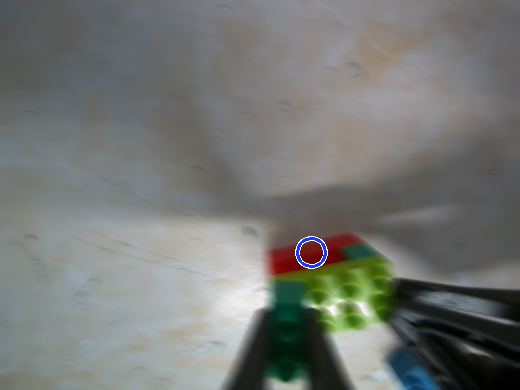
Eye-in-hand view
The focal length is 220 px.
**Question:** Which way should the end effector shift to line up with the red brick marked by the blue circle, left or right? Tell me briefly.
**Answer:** From what I can see, right.

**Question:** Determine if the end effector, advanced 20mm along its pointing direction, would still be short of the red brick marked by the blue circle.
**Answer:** Yes

